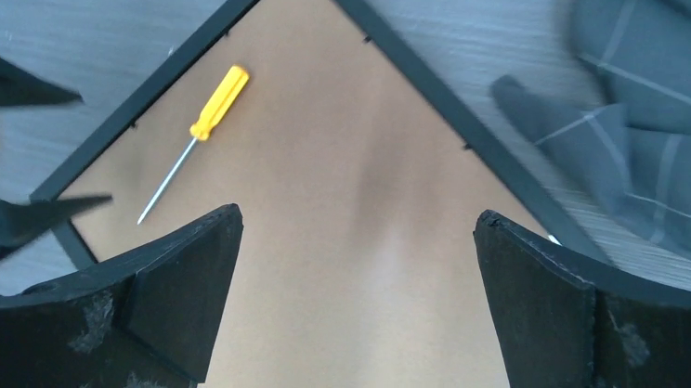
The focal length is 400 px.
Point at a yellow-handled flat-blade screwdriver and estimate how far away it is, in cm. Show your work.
Pixel: (236, 79)
Edges: (136, 223), (243, 69)
Size in pixels = sqrt((243 - 136)**2 + (223 - 69)**2) = 188 px
Actual size ~ 16.5 cm
Distance from the camera = focal length * actual size / size in pixels = 400 * 16.5 / 188 = 35.1 cm
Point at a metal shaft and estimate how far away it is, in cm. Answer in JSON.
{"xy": [189, 148], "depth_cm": 34.8}
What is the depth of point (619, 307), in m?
0.066
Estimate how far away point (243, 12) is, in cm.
35.1
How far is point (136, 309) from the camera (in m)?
0.084
